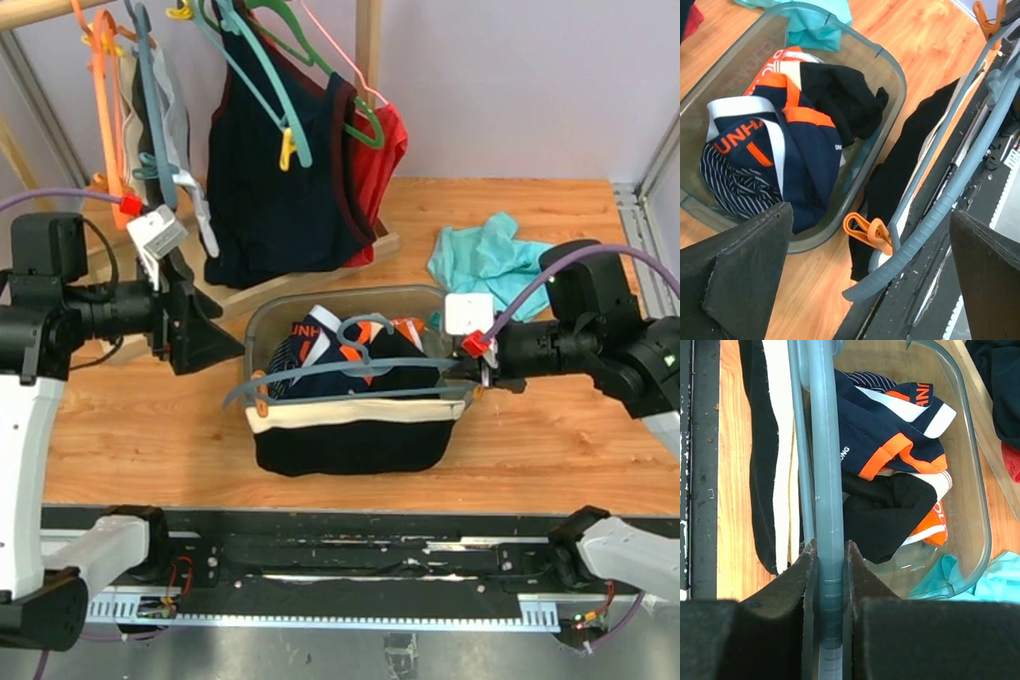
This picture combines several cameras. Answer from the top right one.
fingertips → the orange clip located at x=870, y=231:
4 inches
